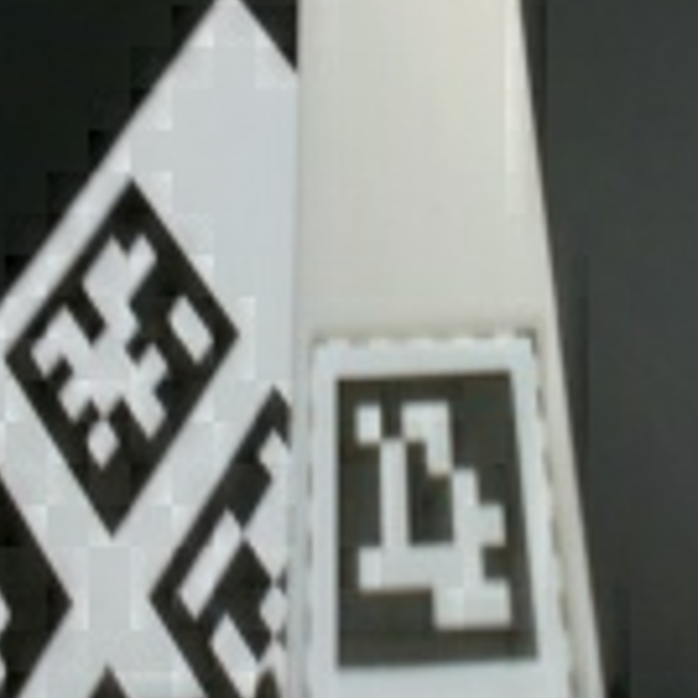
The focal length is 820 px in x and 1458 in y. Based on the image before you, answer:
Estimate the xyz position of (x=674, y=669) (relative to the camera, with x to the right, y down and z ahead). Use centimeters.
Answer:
(8.6, 4.8, 21.5)

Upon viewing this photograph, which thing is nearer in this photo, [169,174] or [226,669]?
[226,669]

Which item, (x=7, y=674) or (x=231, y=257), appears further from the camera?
(x=231, y=257)

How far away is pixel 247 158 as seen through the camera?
0.262 meters

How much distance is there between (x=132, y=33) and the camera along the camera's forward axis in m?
0.277

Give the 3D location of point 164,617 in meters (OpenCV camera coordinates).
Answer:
(-0.049, 0.040, 0.224)

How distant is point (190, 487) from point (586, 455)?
0.112 metres

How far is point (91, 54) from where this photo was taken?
0.275m

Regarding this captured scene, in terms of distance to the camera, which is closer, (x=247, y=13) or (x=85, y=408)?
(x=85, y=408)

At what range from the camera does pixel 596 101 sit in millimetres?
263

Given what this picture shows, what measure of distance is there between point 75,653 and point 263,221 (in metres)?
0.088

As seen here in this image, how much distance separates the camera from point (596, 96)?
0.264 metres

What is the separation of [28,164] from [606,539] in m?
0.187

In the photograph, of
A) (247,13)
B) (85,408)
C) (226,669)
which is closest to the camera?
(226,669)

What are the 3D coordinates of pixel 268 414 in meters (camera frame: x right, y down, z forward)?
(-0.023, 0.011, 0.239)

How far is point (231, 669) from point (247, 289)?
0.065 meters

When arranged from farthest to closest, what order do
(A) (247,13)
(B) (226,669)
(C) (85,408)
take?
1. (A) (247,13)
2. (C) (85,408)
3. (B) (226,669)

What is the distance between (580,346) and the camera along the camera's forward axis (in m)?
0.241

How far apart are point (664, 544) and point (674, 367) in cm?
3.2

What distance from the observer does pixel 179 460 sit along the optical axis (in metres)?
0.236

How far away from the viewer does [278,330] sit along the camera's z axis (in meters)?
0.245

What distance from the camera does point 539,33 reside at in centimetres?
27.1

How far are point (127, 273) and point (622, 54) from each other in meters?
0.163
